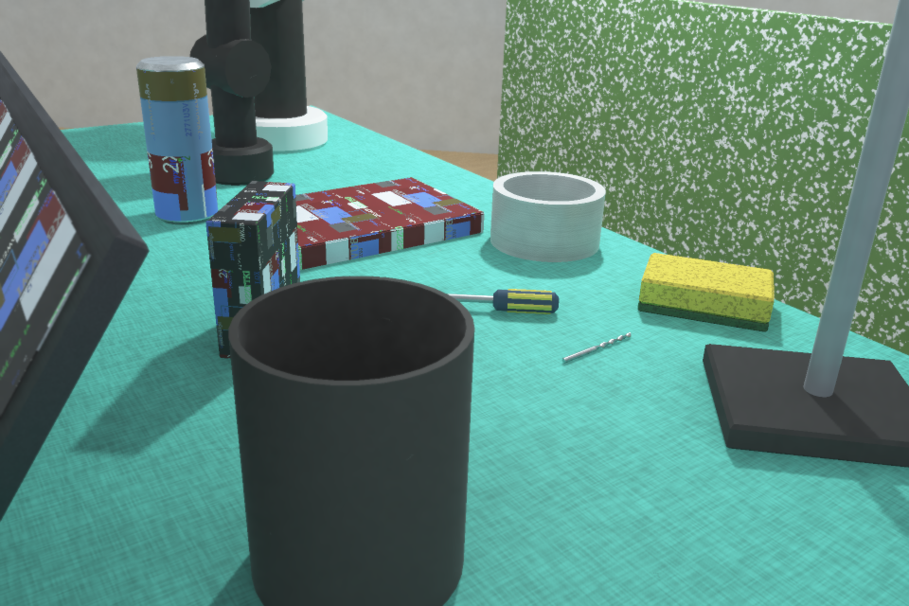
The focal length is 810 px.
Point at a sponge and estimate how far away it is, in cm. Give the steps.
Position in the image: (707, 292)
Edge pixels: (642, 280), (773, 301)
Span in the image = √((773 - 642)² + (301 - 280)²) = 133 px
Actual span ≈ 8.6 cm
Distance = focal length × actual span / span in the image = 810 × 8.6 / 133 = 52.4 cm
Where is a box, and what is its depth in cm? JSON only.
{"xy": [252, 250], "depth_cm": 45.7}
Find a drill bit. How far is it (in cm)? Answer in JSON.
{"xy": [594, 348], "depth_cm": 51.0}
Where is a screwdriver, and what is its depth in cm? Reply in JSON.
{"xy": [517, 300], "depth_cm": 55.2}
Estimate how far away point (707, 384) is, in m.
0.479
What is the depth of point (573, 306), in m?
0.573
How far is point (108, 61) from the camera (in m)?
4.131
